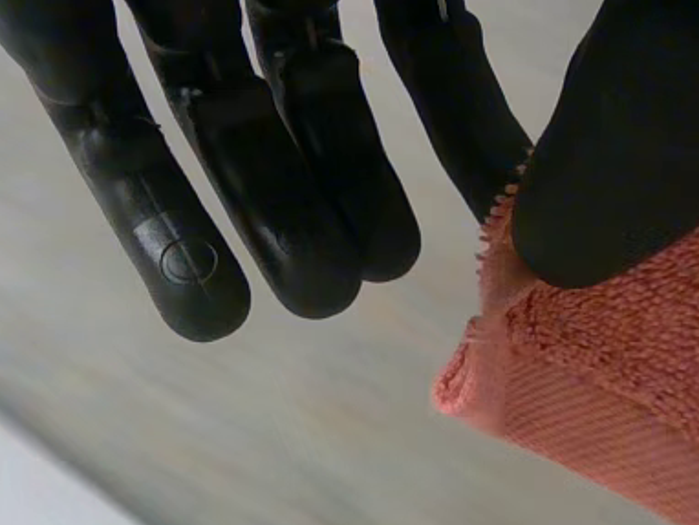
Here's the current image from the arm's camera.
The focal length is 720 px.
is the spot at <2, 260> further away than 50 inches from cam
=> no
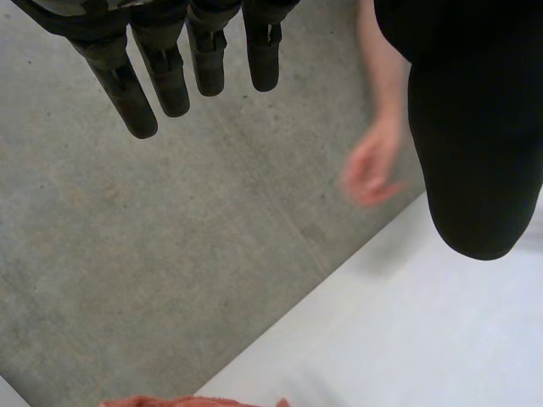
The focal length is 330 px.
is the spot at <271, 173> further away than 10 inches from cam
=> yes
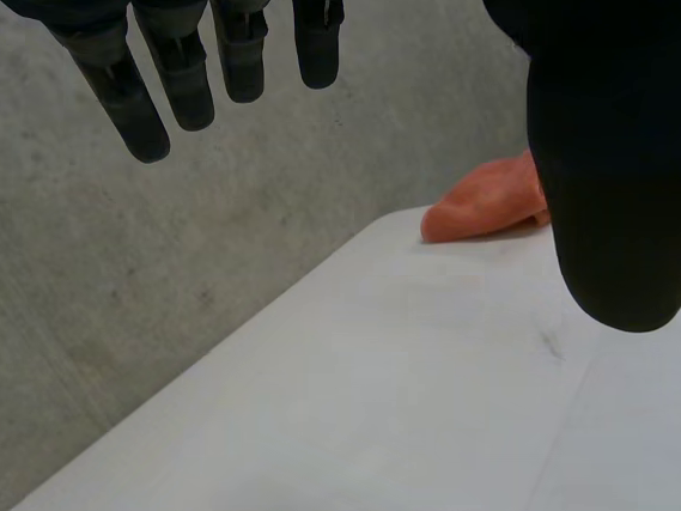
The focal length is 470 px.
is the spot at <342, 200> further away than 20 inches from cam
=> yes
